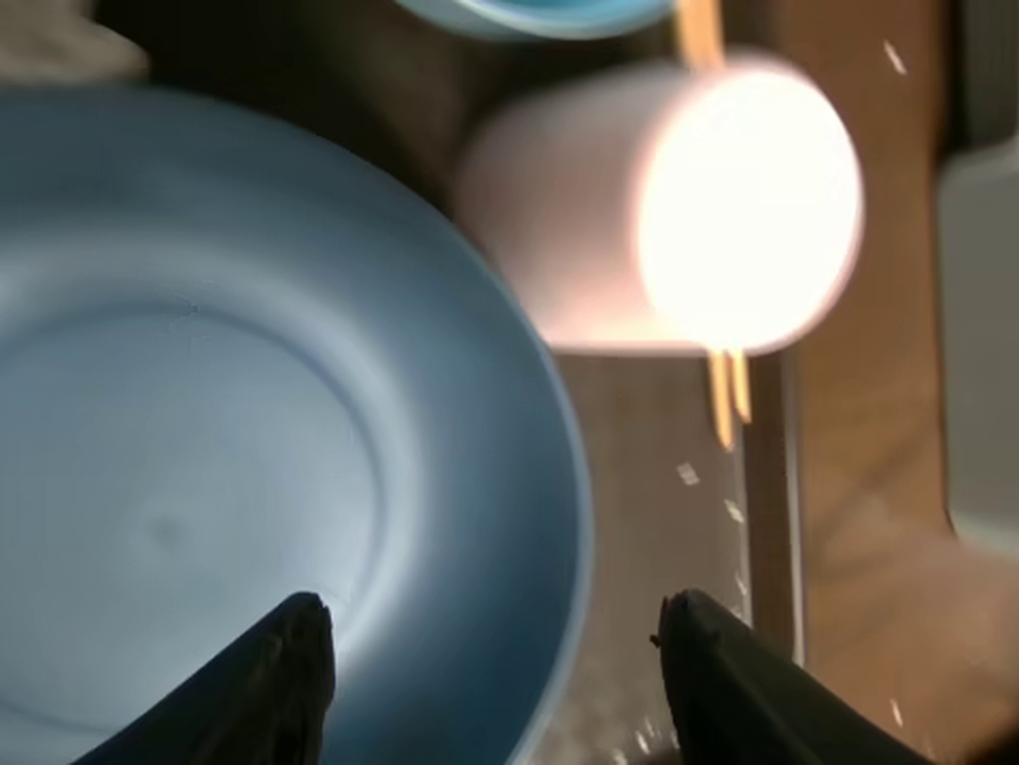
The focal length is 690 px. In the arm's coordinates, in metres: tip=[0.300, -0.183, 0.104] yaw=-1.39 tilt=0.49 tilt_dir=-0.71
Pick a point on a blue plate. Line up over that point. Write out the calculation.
Blue plate: pixel (185, 402)
Going straight down, the gripper lands at: (342, 452)
Gap right in the image ≈ -0.038 m
Gap up in the image ≈ 0.016 m
Image right, in the arm's axes = (cos(yaw), sin(yaw)) = (cos(-1.39), sin(-1.39)) = (0.180, -0.984)
Image up, in the arm's axes = (-sin(yaw), cos(yaw)) = (0.984, 0.180)
Move = gap right × image right + gap up × image up = -0.038 × (0.180, -0.984) + 0.016 × (0.984, 0.180) = (0.009, 0.040) m
Goal = tip + move = (0.300, -0.183) + (0.009, 0.040) = (0.309, -0.143) m
Length of the move = √(0.009² + 0.040²) = 0.041 m
Lined up before the move (within 0.02 m)? 0.041 ≥ 0.02, so no
